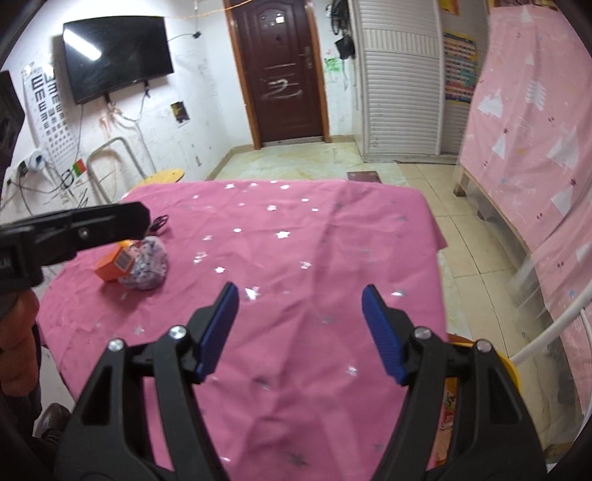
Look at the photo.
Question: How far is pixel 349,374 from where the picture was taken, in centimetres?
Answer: That's 13.0 cm.

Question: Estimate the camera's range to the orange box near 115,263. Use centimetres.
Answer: Its depth is about 17.7 cm.

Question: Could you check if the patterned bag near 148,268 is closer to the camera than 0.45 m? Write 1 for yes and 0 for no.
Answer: 1

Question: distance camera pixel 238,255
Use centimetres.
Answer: 23.0 cm, roughly.

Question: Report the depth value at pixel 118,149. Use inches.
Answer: Its depth is about 37.3 in.

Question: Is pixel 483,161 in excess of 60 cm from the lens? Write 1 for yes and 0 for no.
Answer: 1

